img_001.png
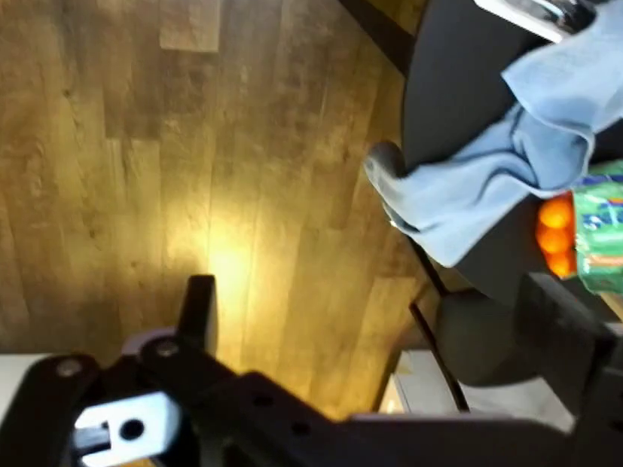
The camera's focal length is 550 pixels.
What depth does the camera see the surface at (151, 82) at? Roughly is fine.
119 centimeters

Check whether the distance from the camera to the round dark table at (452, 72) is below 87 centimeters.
Yes

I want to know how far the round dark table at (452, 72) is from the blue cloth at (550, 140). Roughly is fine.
12 centimeters

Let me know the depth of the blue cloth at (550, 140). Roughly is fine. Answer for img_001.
55 centimeters

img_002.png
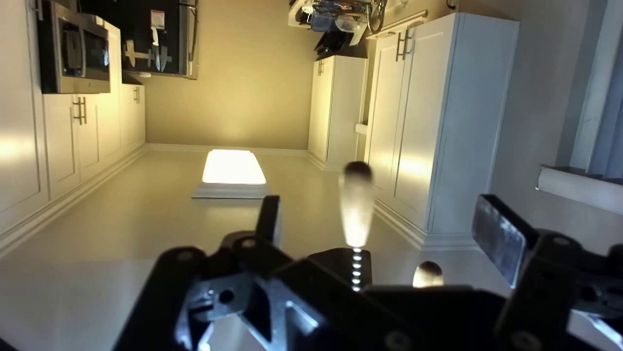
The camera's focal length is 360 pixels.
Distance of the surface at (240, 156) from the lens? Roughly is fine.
333 centimeters

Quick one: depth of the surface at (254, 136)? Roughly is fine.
384 centimeters

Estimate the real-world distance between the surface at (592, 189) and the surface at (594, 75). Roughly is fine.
43 centimeters

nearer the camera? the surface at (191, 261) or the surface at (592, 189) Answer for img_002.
The surface at (191, 261)

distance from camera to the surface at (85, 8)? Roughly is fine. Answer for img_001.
108 centimeters

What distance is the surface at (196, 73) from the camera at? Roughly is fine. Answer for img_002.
351 centimeters

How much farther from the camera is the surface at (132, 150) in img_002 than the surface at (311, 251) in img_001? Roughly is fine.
166 centimeters

